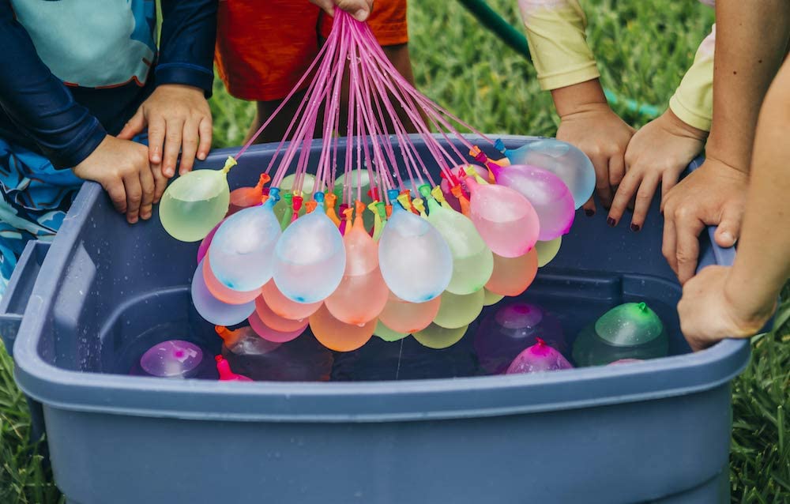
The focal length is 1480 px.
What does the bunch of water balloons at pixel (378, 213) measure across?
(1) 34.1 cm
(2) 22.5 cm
1

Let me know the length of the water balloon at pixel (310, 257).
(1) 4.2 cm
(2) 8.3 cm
2

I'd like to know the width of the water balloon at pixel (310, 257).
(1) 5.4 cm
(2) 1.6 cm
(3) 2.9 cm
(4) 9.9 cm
1

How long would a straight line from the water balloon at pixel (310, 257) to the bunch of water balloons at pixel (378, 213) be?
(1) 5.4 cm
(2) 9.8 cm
2

